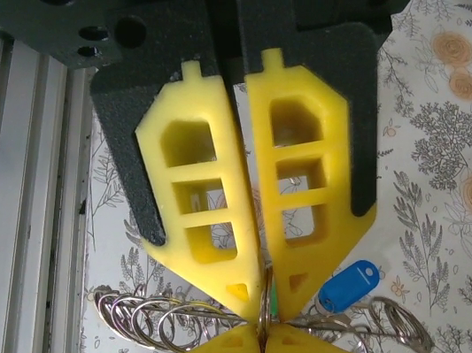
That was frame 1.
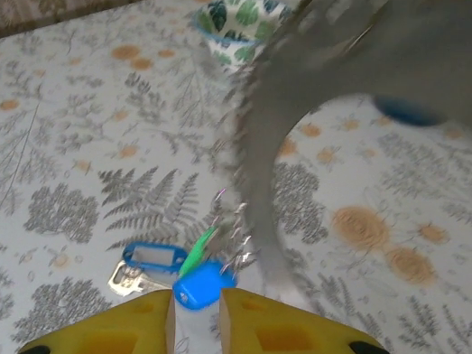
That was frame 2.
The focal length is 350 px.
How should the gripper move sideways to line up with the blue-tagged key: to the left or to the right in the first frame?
right
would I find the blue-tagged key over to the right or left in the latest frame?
left
